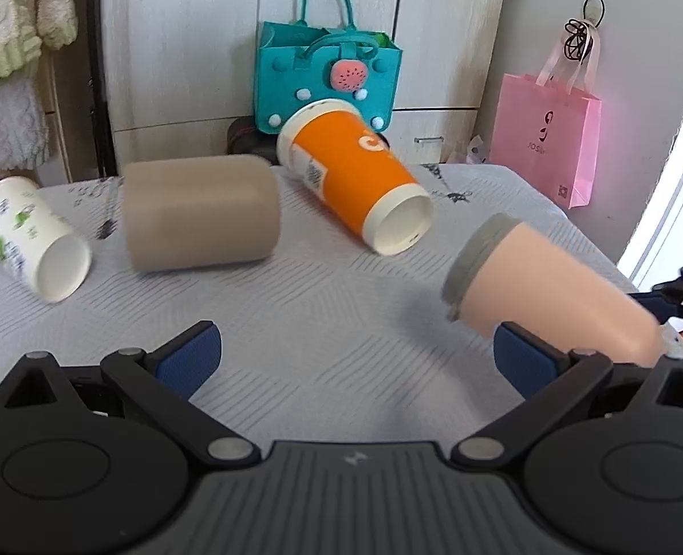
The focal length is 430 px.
Operator: distance from camera to pixel (229,144)?
Robot: 86.4cm
Operator: need distance pixel (334,106) to pixel (564,108)
Robot: 71.0cm
Operator: Need to know the nearer one: pixel (312,219) or pixel (493,312).
Robot: Pixel (493,312)
